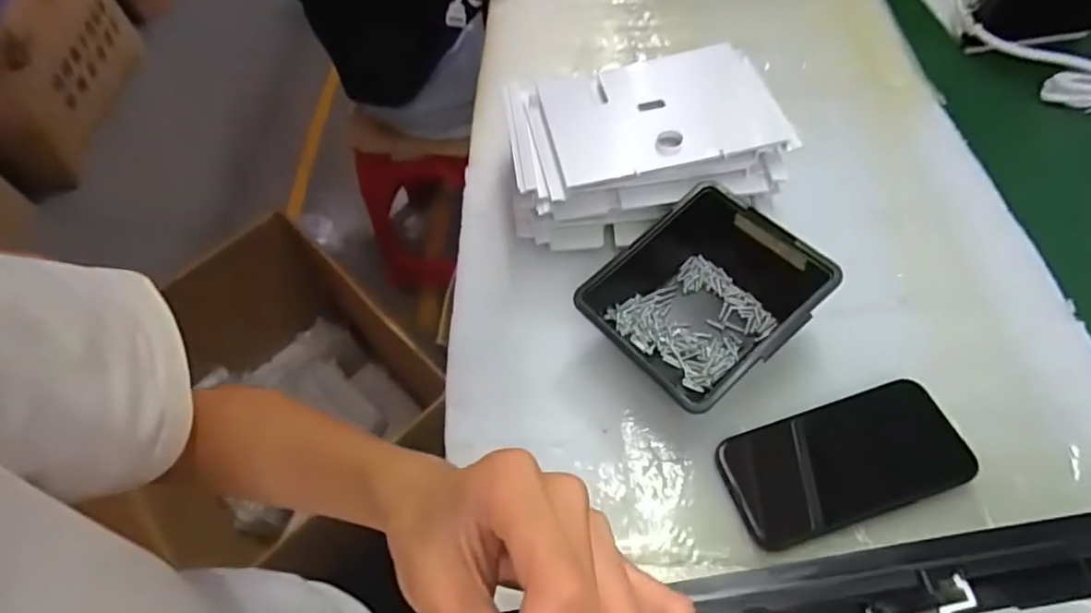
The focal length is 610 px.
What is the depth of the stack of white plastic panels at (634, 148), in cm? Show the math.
Opposite edges: (514, 201), (801, 141)
Physical size ~ 23.8 cm
Size in the image = sqrt((801 - 514)**2 + (201 - 141)**2) = 293 px
Distance from the camera = focal length * physical size / size in the image = 610 * 23.8 / 293 = 49.5 cm
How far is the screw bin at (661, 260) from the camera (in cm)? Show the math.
Opposite edges: (635, 363), (776, 222)
Physical size ~ 14.0 cm
Size in the image = sqrt((776 - 635)**2 + (363 - 222)**2) = 199 px
Distance from the camera = focal length * physical size / size in the image = 610 * 14.0 / 199 = 42.9 cm
